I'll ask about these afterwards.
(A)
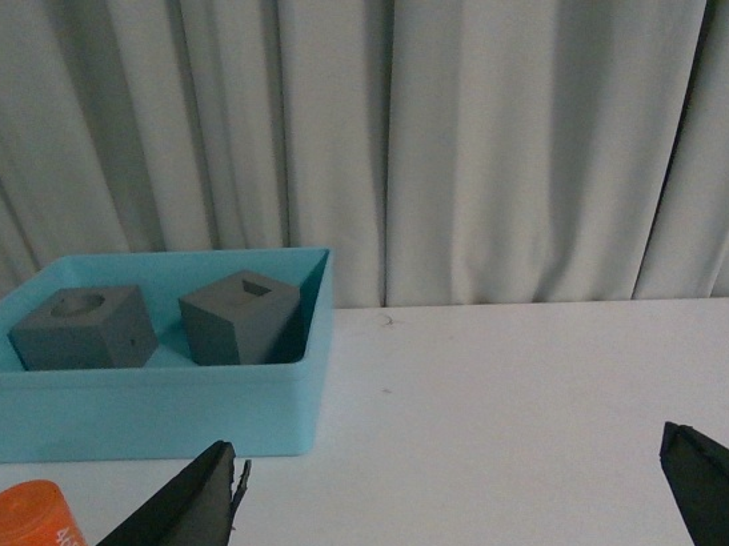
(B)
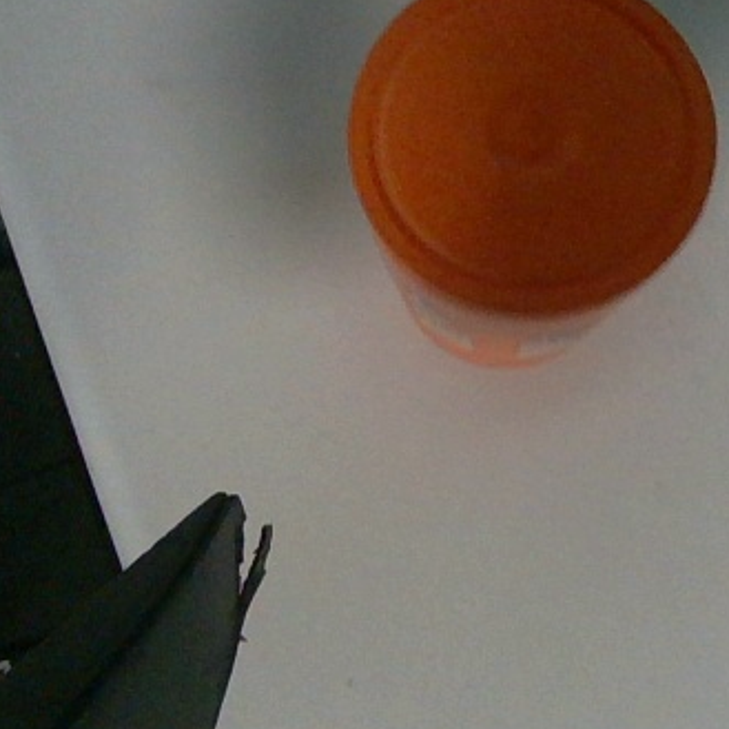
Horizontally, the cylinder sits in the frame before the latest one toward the left.
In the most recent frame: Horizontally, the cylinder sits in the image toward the right.
